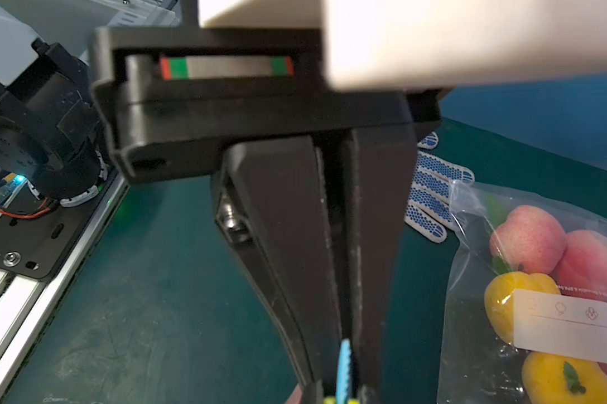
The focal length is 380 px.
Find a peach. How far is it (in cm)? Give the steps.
Pixel: (529, 237)
Edges: (510, 266), (551, 215)
Apparent size = √((551 - 510)² + (266 - 215)²) = 65 px
Physical size ≈ 7.7 cm
Depth = focal length · physical size / apparent size = 380 · 7.7 / 65 = 45.0 cm
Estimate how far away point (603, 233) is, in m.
0.442
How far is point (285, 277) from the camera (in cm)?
9.6
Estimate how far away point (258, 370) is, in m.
0.361
